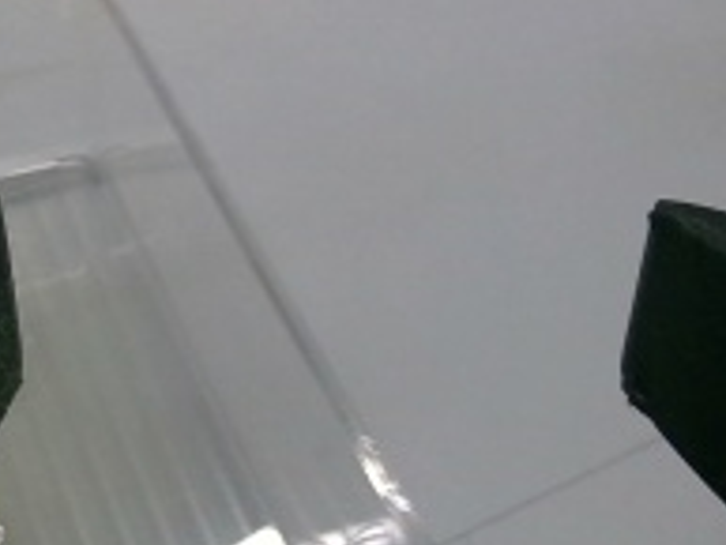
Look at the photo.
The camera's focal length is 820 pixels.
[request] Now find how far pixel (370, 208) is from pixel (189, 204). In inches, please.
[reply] ~2.7 inches
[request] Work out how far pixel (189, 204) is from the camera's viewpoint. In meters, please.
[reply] Depth: 0.291 meters.
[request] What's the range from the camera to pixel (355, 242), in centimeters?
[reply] 29.9 centimeters from the camera.
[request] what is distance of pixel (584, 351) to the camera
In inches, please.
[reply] 11.4 inches.
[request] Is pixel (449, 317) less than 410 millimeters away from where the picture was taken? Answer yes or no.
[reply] yes
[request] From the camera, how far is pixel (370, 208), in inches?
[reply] Its depth is about 12.3 inches.
